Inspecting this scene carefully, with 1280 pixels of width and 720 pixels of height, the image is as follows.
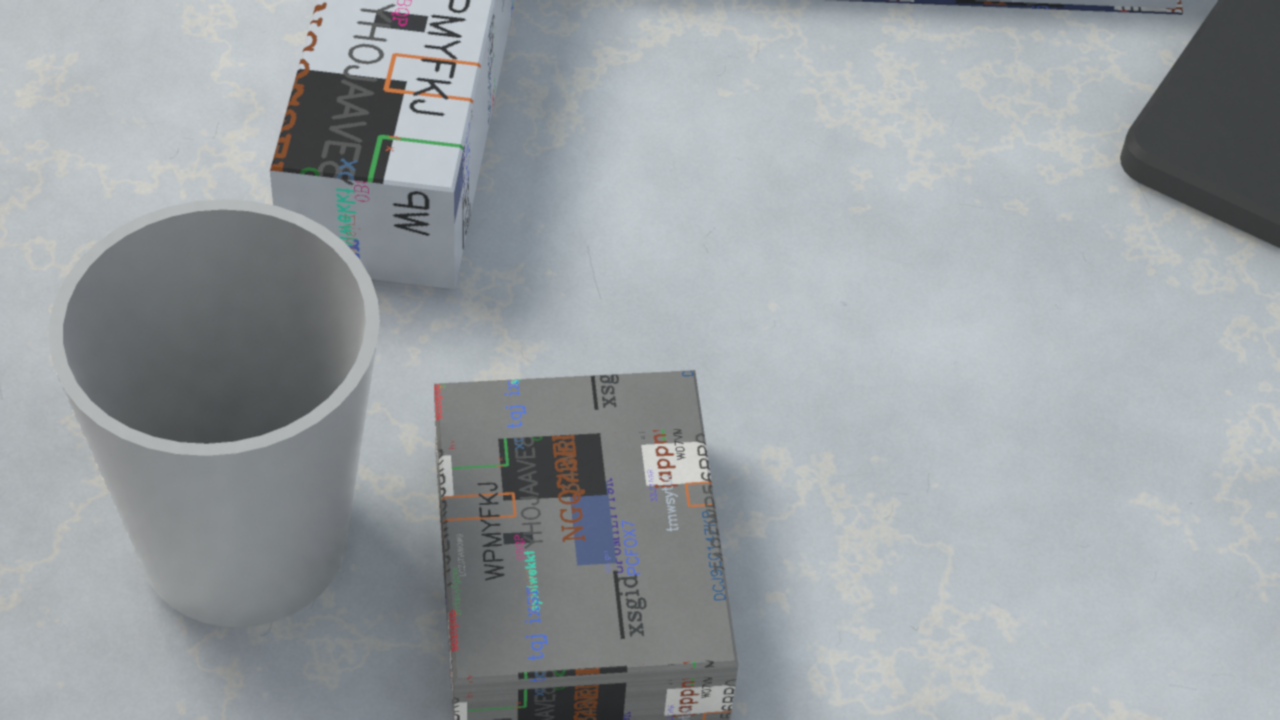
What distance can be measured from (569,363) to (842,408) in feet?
0.229

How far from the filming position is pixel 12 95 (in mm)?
695

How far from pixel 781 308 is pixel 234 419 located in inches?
5.74

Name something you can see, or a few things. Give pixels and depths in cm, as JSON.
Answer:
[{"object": "box", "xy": [582, 550], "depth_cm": 57.9}]

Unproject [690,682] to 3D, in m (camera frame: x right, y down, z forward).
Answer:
(0.011, 0.072, 0.567)

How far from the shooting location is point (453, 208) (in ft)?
2.084

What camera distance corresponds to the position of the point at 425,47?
25.96 inches

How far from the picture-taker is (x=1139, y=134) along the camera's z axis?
69.0cm

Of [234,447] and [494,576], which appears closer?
[234,447]

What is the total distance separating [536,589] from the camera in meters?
0.572

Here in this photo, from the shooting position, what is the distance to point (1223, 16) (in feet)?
2.363

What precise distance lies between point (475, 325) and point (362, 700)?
0.370 feet

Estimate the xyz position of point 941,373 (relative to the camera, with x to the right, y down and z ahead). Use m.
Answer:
(0.077, 0.003, 0.652)

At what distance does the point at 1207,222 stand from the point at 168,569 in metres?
0.295

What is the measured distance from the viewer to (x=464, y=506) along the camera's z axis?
0.585 metres

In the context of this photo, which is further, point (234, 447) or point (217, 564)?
point (217, 564)

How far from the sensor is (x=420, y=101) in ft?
2.124
